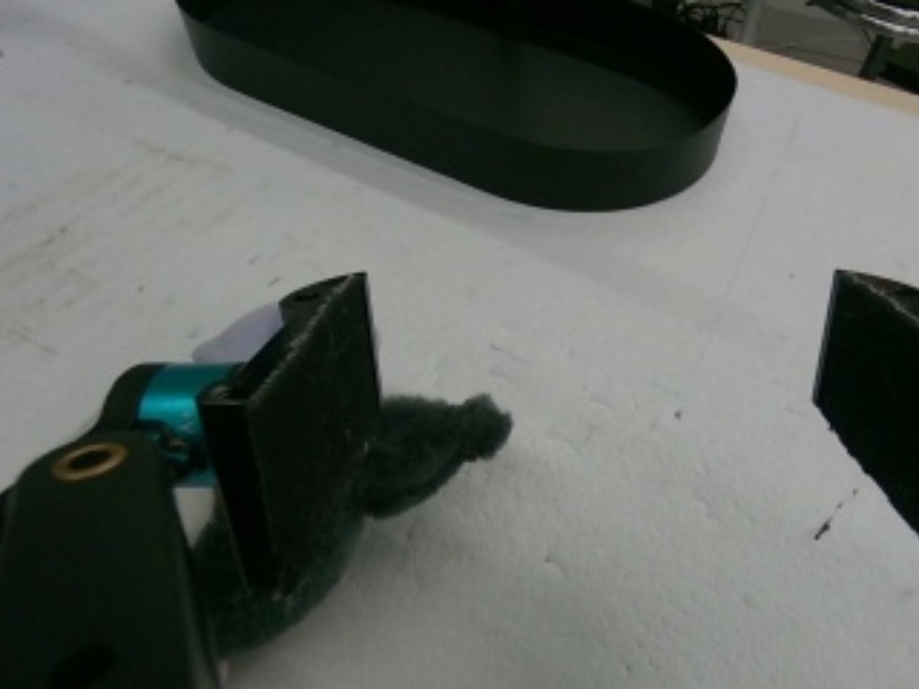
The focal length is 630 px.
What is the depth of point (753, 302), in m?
0.236
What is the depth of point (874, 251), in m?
0.262
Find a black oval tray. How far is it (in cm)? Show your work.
Position in the image: (555, 99)
Opposite edges: (274, 104), (728, 104)
Apparent span = 728 - 274 = 454 px
Real span ≈ 21.6 cm
Distance = focal length * real span / apparent span = 630 * 21.6 / 454 = 30.0 cm
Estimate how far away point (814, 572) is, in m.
0.169
